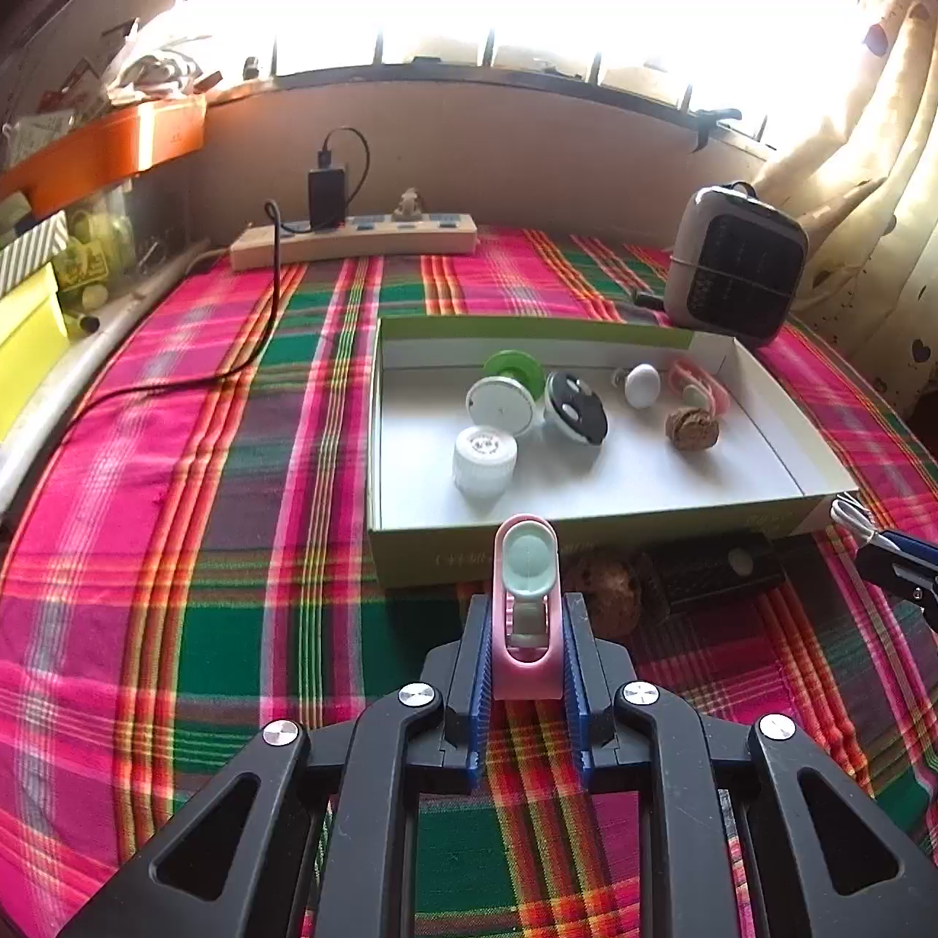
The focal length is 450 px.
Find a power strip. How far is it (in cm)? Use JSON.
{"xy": [441, 234], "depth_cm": 37.2}
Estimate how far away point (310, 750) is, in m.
0.064
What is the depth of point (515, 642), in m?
0.104
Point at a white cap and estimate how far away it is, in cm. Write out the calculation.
Pixel: (481, 460)
Edges: (480, 497), (488, 426)
Size in pixels = √((488 − 480)² + (497 − 426)²) = 71 px
Physical size ≈ 3.1 cm
Distance = focal length × physical size ÷ size in pixels = 450 × 3.1 ÷ 71 = 19.6 cm
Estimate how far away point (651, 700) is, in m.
0.075
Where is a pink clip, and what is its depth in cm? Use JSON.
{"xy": [530, 673], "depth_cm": 10.0}
